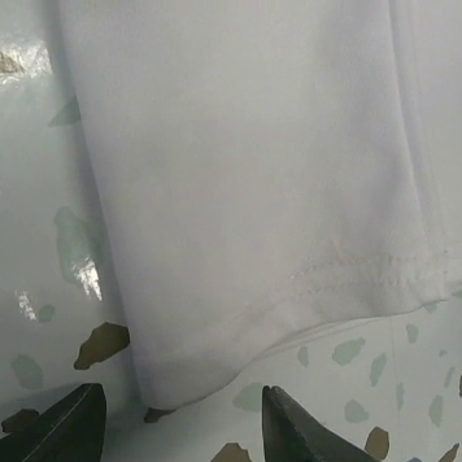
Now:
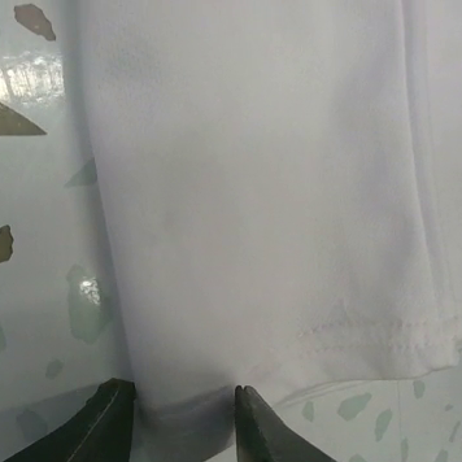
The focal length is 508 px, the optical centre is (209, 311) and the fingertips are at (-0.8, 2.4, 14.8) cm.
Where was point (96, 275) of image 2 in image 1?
[84, 217]
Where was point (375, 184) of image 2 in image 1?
[361, 123]
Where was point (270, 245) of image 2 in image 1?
[257, 186]
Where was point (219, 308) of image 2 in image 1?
[209, 249]
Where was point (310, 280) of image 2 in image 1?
[299, 221]
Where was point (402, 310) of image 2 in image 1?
[392, 246]
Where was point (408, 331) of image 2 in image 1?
[398, 266]
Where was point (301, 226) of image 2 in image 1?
[288, 166]
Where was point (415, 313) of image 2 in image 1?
[405, 248]
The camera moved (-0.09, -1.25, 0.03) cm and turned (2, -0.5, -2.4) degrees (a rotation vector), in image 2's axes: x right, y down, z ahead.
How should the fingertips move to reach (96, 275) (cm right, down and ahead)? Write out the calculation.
In image 1: (84, 217)
Lens distortion: small
Corrected for the turn = (84, 217) rotated by (-2, 0.5, 2.4) degrees = (93, 230)
Shift in y = 230 − 275 = -45 px
Pixels from centre = 230 − 311 = -81 px
Depth = (focal length × move down − pixels from centre × move ahead) ÷ shift = (508 × (-1.25) − (-81) × 0.03) ÷ (-45) = (-635 − (-2.43)) ÷ (-45) = -632.57 ÷ (-45) = 14.1 cm
Right of the camera = (x − centre x) × depth ÷ focal length = (96 − 209) × 14.1 ÷ 508 = -3.1 cm
Down from the camera = (y − centre y) × depth ÷ focal length = (275 − 311) × 14.1 ÷ 508 = -1.0 cm
Offset = (right, down, depth) − fingertips = (-3.1, -1.0, 14.1) − (-0.8, 2.4, 14.8) = (-2.3, -3.4, -0.7) cm
Between the fingers? no
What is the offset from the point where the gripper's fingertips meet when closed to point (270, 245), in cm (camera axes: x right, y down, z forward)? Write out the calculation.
In image 1: (257, 186)
Lens distortion: small
Corrected for the turn = (257, 186) rotated by (-2, 0.5, 2.4) degrees = (266, 207)
Shift in y = 207 − 245 = -38 px
Pixels from centre = 207 − 311 = -104 px
Depth = (focal length × move down − pixels from centre × move ahead) ÷ shift = (508 × (-1.25) − (-104) × 0.03) ÷ (-38) = (-635 − (-3.12)) ÷ (-38) = -631.88 ÷ (-38) = 16.6 cm
Right of the camera = (x − centre x) × depth ÷ focal length = (270 − 209) × 16.6 ÷ 508 = 2.0 cm
Down from the camera = (y − centre y) × depth ÷ focal length = (245 − 311) × 16.6 ÷ 508 = -2.2 cm
Offset = (right, down, depth) − fingertips = (2.0, -2.2, 16.6) − (-0.8, 2.4, 14.8) = (2.8, -4.6, 1.8) cm
Between the fingers? no
